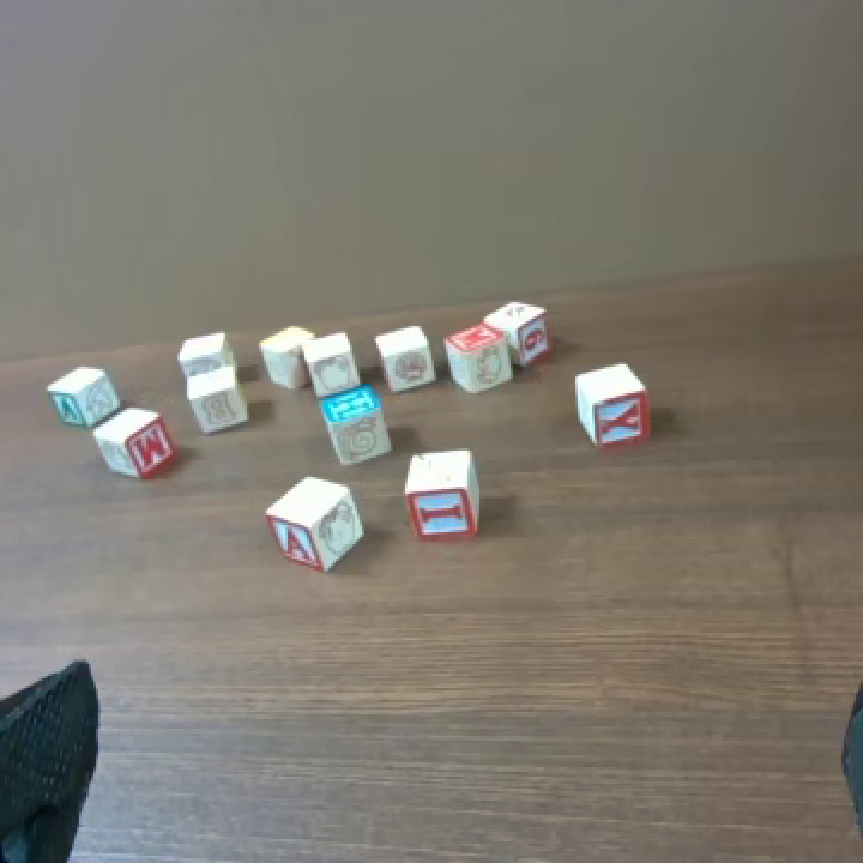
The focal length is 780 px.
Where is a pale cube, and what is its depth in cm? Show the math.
Position in the image: (82, 394)
Edge pixels: (56, 411), (112, 383)
Size in the image = √((112 − 56)² + (411 − 383)²) = 63 px
True size ≈ 4.4 cm
Distance from the camera = focal length × true size / size in the image = 780 × 4.4 / 63 = 54.5 cm
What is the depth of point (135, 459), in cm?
46.4
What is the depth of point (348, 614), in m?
0.34
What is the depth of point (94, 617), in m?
0.37
